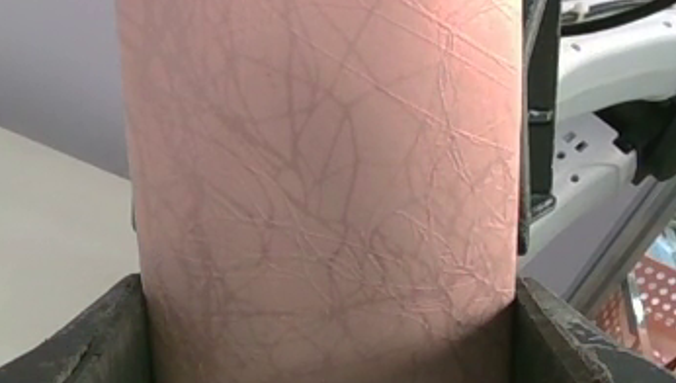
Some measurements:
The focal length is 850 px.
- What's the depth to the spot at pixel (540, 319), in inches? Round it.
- Maybe 5 inches.
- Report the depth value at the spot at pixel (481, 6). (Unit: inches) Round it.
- About 5 inches.
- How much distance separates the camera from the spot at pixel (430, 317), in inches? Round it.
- Roughly 5 inches.
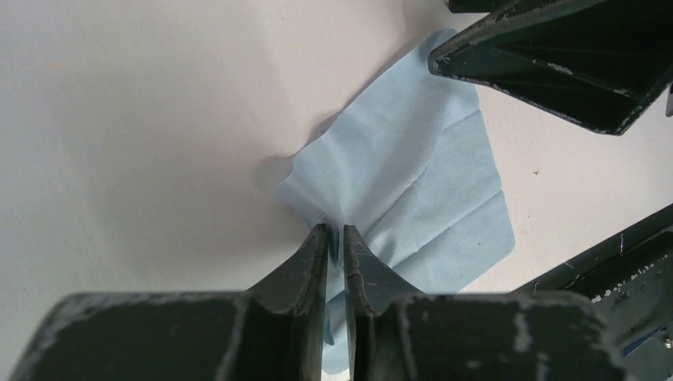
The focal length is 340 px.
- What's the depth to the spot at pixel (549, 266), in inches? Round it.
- Maybe 9 inches.
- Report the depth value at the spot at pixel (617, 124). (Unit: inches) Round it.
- About 5 inches.
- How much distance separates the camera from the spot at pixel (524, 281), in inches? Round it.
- Roughly 9 inches.
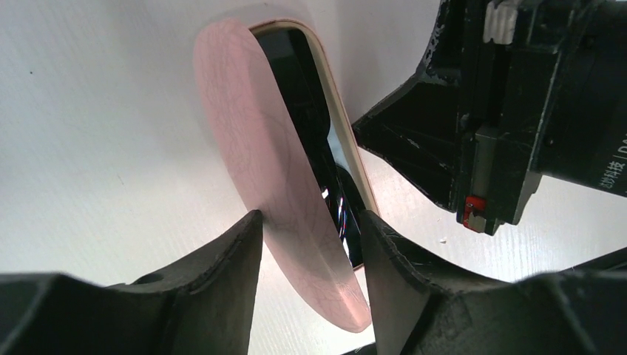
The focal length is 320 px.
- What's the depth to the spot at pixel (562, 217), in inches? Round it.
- Maybe 10 inches.
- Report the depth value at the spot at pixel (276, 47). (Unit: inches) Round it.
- About 7 inches.
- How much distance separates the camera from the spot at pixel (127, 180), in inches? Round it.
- Roughly 8 inches.
